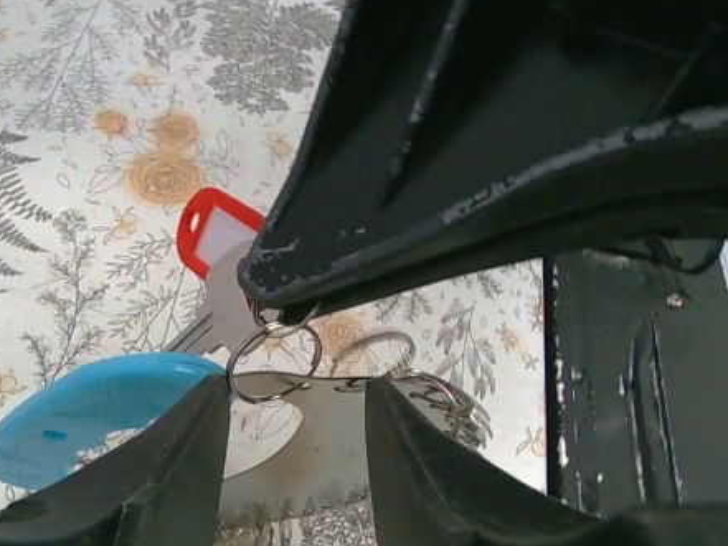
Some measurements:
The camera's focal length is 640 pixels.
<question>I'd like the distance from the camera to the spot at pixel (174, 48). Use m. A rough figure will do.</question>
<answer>0.44</answer>
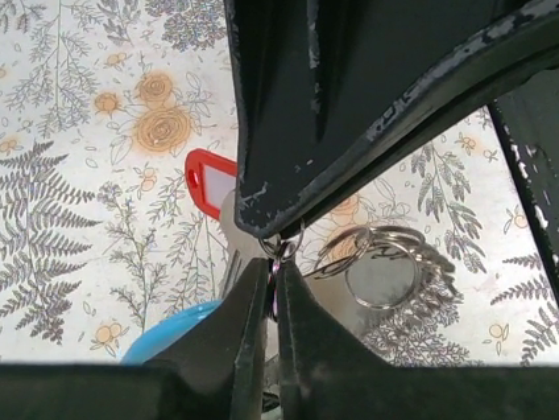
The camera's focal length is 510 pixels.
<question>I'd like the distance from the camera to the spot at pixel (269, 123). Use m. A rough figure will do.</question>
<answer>0.13</answer>
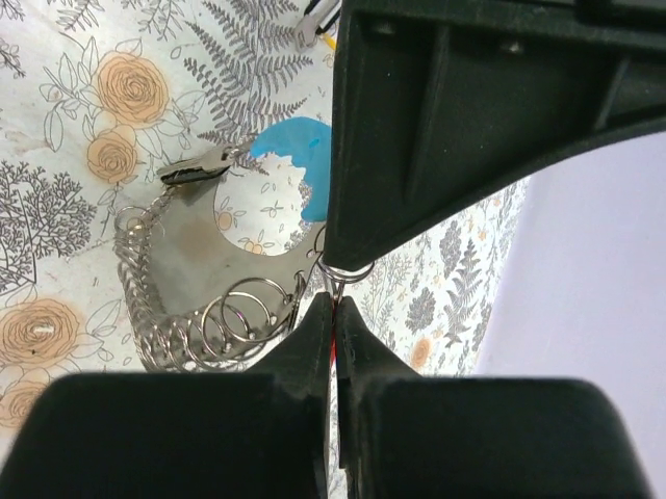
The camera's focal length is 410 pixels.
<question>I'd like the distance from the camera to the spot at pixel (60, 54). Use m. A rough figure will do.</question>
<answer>0.21</answer>
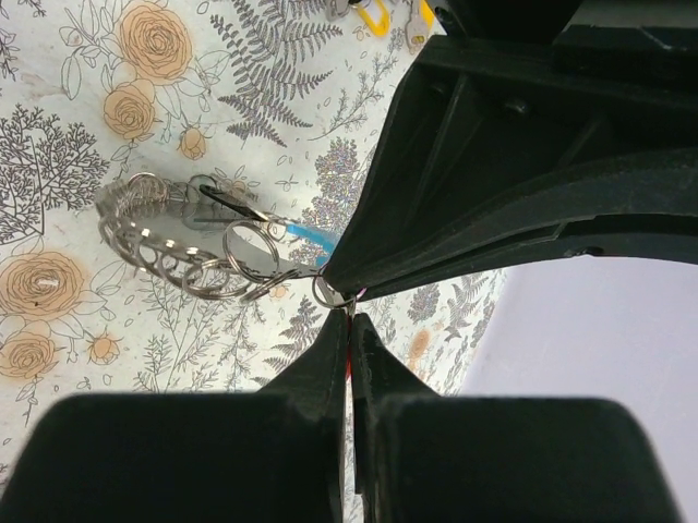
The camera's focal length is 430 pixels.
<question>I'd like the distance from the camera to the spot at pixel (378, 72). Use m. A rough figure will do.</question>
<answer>0.35</answer>
